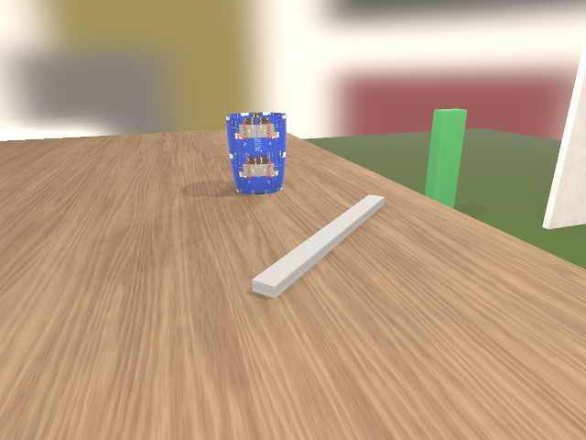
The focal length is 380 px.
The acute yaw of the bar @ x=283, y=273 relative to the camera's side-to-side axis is 59 degrees.
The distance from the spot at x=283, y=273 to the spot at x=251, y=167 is 0.263 m.
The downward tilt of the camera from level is 20 degrees.
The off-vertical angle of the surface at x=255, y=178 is 8 degrees.
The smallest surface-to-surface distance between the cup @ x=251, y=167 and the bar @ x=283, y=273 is 0.134 m.
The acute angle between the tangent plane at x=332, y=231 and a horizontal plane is 1 degree.
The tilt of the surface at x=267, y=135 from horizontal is 89 degrees.
